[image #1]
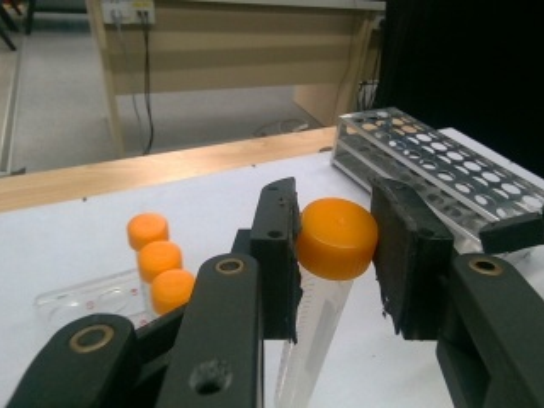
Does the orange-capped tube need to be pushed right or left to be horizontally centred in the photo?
right

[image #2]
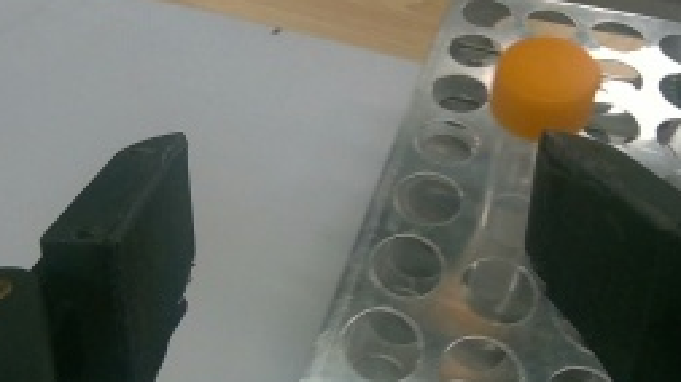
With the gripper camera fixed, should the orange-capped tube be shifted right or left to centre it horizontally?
left

